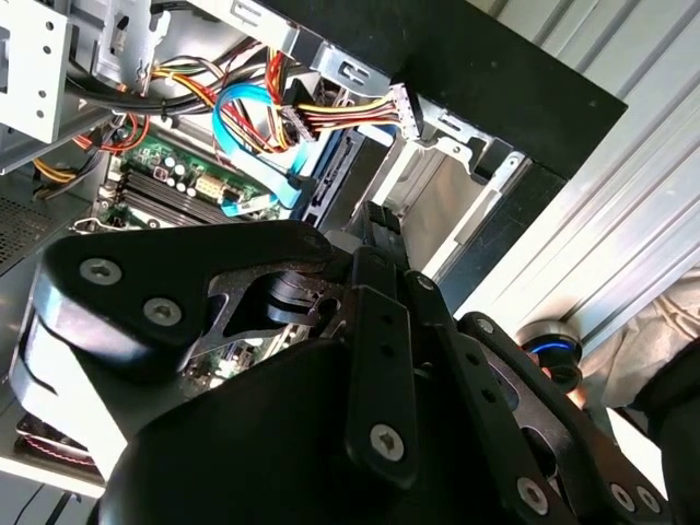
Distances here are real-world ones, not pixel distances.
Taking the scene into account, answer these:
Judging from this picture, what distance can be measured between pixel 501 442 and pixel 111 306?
0.229 feet

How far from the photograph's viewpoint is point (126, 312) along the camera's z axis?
0.228 ft

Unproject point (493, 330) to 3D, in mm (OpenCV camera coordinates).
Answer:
(42, 20, 124)

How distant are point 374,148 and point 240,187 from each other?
194 mm

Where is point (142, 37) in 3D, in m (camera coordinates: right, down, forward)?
(-0.130, -0.141, 0.271)

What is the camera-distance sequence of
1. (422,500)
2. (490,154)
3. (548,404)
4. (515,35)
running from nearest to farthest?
(422,500) < (548,404) < (515,35) < (490,154)

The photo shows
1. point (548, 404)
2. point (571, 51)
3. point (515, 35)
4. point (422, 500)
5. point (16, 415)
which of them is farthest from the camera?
point (16, 415)

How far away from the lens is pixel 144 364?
7.0 cm

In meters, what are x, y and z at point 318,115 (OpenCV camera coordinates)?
(-0.012, -0.060, 0.180)

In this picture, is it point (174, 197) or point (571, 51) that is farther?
point (174, 197)

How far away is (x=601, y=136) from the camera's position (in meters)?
0.18

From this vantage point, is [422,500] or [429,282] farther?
[429,282]

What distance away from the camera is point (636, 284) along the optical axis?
42.1 centimetres

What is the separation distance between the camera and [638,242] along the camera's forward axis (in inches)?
15.62

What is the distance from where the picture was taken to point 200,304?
0.08m

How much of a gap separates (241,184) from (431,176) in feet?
0.53

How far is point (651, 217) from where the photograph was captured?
383 millimetres

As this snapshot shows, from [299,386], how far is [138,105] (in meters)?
0.28

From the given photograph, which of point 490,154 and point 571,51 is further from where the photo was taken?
point 571,51

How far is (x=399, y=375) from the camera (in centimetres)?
8.0

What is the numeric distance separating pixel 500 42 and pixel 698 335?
665 mm

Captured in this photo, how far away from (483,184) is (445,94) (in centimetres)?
4.7

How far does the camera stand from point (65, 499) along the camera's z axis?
1.17 metres
